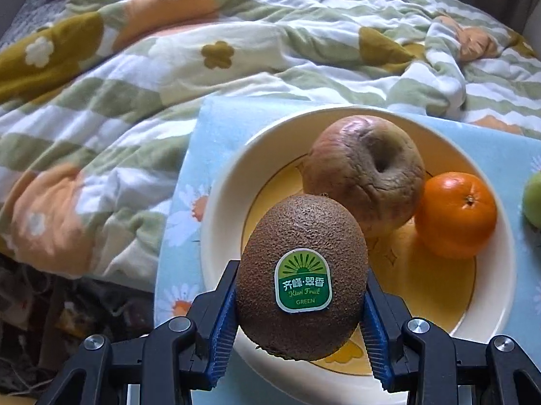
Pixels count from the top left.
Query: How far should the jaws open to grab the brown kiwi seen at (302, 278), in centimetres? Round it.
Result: I'd put it at 4 cm.
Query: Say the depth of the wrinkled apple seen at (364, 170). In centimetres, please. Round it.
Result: 14 cm from the camera.
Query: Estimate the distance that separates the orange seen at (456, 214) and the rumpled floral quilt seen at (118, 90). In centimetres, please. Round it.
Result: Around 56 cm.
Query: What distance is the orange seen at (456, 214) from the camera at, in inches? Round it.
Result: Estimated at 6 in.
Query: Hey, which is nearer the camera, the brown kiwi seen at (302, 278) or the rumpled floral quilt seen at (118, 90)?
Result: Going with the brown kiwi.
